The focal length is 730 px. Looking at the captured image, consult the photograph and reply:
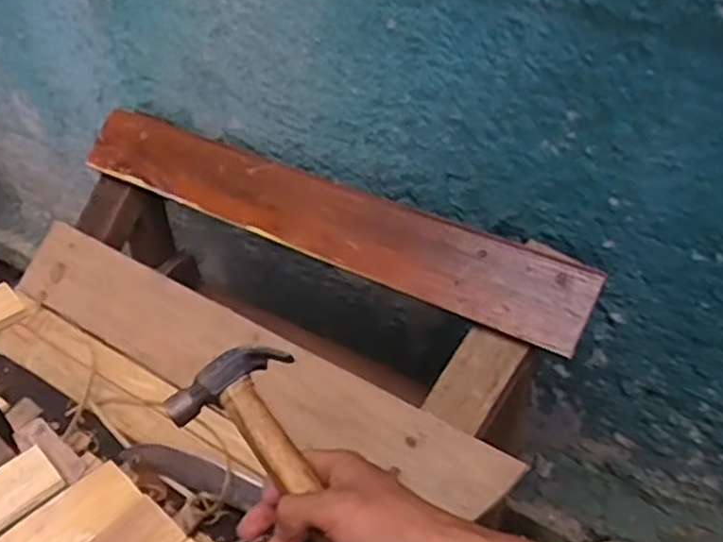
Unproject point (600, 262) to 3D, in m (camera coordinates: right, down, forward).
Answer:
(0.243, -0.008, 0.770)

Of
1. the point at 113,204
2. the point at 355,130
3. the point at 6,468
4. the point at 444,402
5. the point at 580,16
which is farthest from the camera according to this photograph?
the point at 113,204

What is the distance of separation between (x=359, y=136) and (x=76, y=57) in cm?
46.3

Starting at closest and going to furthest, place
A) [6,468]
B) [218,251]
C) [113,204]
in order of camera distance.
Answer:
1. [6,468]
2. [113,204]
3. [218,251]

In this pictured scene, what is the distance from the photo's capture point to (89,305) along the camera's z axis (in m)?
0.851

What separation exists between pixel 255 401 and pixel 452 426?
256 millimetres

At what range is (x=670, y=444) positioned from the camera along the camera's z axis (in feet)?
2.905

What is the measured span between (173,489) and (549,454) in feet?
1.733

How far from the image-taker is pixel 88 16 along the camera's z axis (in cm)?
93.0

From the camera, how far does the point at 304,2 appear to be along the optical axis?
28.97 inches

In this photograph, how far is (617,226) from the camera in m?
0.733

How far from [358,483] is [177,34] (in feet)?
2.059

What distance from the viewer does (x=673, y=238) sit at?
71.3cm

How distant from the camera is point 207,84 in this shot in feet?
2.925

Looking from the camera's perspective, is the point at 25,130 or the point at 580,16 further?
the point at 25,130

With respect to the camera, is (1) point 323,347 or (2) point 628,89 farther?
(1) point 323,347

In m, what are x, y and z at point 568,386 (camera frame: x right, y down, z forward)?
(0.249, 0.141, 0.905)

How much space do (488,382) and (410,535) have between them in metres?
0.314

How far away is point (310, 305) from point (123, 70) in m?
0.425

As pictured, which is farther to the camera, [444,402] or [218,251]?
[218,251]

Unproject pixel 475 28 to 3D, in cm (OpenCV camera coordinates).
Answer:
(9.8, -21.1, 65.4)

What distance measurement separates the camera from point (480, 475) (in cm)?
67.2

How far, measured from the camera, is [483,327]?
720 millimetres
